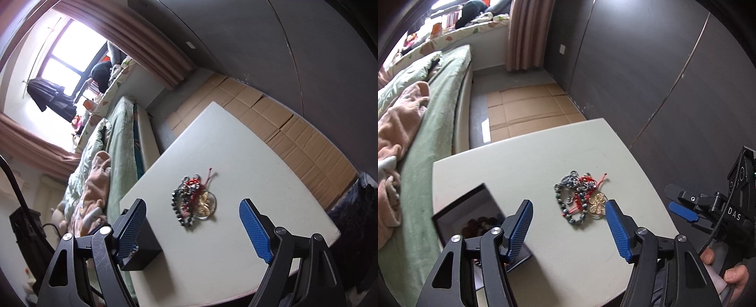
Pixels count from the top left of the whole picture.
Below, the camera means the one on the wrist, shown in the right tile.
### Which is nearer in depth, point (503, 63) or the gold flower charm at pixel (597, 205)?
gold flower charm at pixel (597, 205)

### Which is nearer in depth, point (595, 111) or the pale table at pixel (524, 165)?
pale table at pixel (524, 165)

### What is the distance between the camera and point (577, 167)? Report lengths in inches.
11.0

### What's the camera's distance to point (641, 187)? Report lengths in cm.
27.8

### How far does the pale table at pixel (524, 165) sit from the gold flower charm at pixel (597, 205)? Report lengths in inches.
5.8

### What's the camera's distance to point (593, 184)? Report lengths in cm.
25.5

